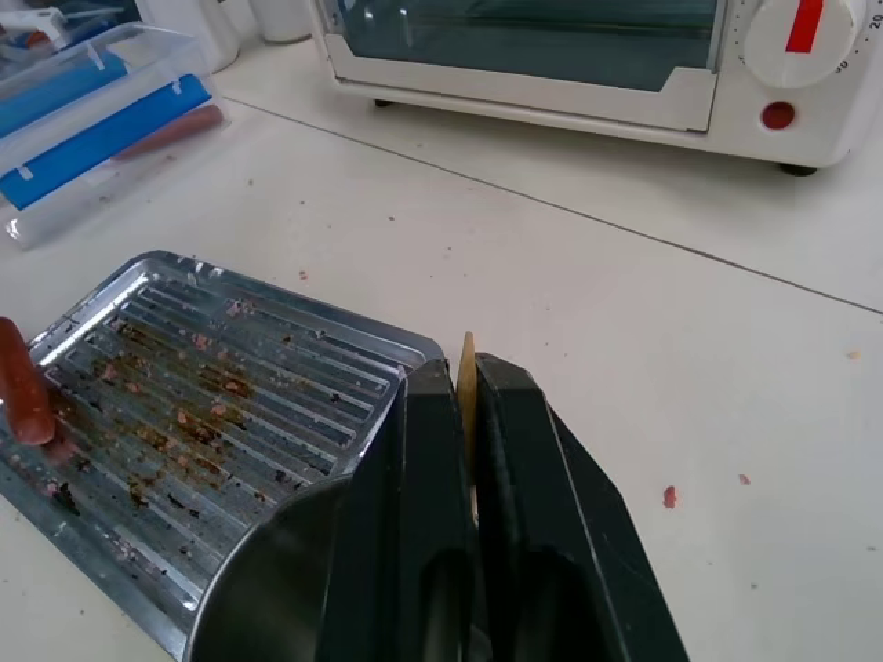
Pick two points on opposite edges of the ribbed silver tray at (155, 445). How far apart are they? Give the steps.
Actual size ≈ 14.7 cm
Edges: (61, 549), (293, 294)
Size in the image = √((293 - 61)² + (549 - 294)²) = 345 px
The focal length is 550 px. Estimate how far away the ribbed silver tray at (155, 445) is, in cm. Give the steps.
Distance = focal length × actual size / size in the image = 550 × 14.7 / 345 = 23.4 cm
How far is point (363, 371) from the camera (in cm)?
24.3
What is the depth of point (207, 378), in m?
0.259
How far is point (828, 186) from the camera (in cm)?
26.6
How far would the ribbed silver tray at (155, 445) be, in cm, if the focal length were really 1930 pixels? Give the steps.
Distance = focal length × actual size / size in the image = 1930 × 14.7 / 345 = 82.2 cm
